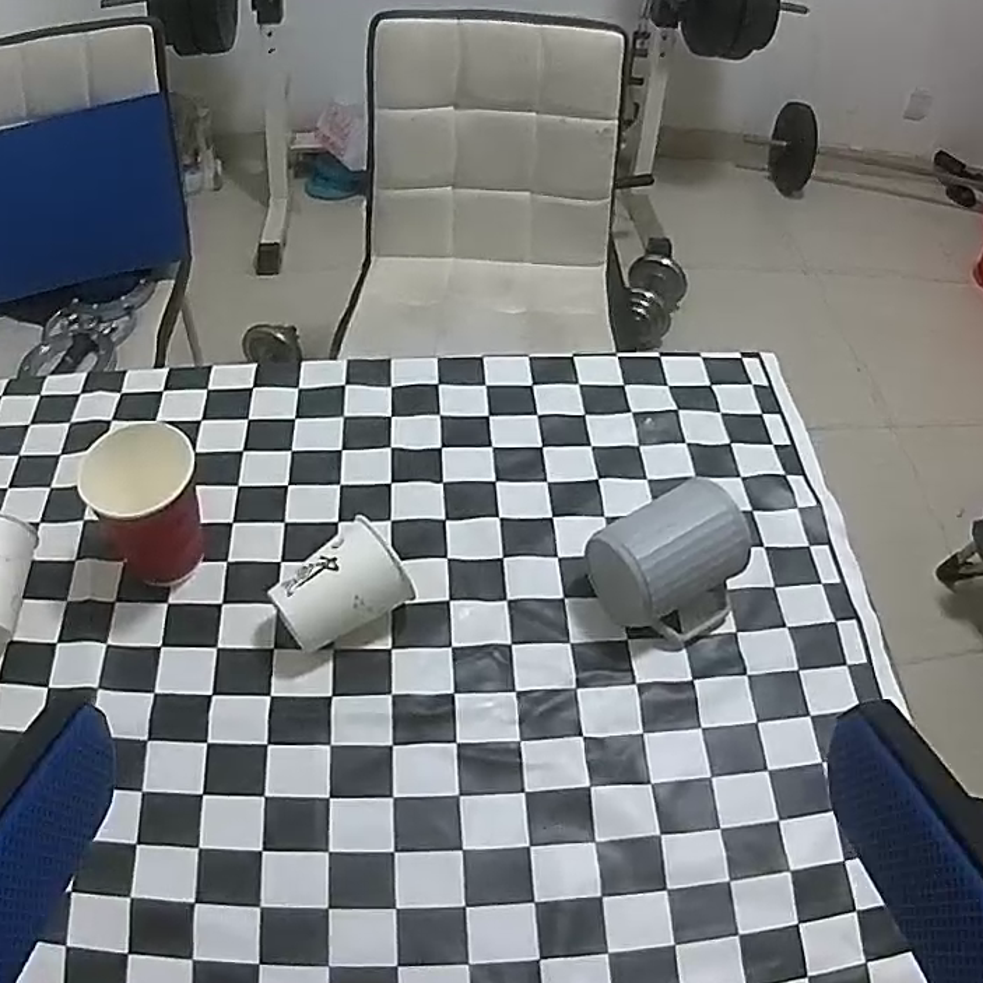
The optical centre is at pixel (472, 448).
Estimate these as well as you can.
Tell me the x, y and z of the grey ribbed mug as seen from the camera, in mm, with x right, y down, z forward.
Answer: (141, 66, 590)
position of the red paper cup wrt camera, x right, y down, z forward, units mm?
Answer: (-219, 29, 567)
